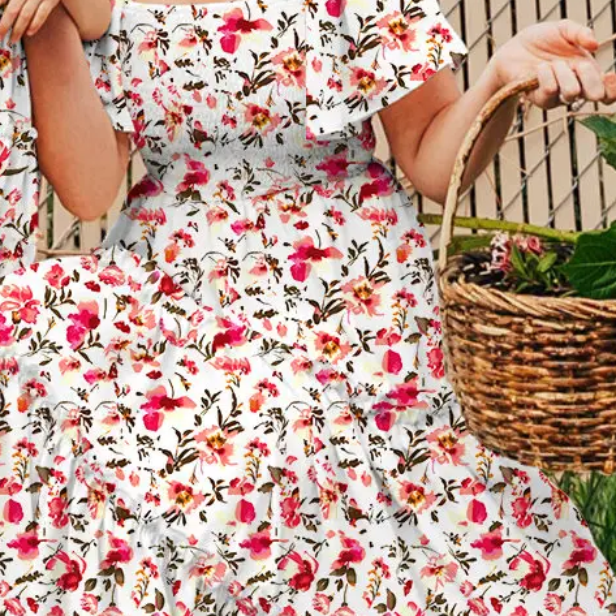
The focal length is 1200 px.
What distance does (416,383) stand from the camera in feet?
6.28

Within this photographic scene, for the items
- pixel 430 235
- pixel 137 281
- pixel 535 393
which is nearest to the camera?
pixel 535 393

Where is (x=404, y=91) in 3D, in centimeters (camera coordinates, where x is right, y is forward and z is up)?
(15, 193, 35)

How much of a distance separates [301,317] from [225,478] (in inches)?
11.9

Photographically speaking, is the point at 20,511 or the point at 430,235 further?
the point at 430,235

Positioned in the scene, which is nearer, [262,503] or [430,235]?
[262,503]

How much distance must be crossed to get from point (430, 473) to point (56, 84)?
0.86 metres

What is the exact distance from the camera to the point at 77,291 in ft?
5.97

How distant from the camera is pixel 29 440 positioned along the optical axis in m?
1.76

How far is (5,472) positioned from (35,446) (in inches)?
2.2

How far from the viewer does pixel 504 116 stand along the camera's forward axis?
1882 millimetres

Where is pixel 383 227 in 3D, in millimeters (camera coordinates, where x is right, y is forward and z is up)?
(123, 1973, 133)

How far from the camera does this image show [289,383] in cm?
184

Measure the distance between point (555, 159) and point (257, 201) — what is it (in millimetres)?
1418

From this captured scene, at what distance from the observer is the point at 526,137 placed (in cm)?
315

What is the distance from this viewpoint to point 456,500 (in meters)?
1.89

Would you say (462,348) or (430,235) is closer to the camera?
(462,348)

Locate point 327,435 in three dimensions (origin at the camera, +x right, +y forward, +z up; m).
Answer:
(0.03, 1.83, -0.19)

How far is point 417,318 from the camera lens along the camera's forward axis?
6.39 feet

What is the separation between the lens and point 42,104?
1.94m

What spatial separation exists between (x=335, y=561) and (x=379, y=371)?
0.30 m

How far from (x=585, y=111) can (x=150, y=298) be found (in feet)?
5.92

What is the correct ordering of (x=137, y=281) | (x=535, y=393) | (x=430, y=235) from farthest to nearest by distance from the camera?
(x=430, y=235) > (x=137, y=281) > (x=535, y=393)
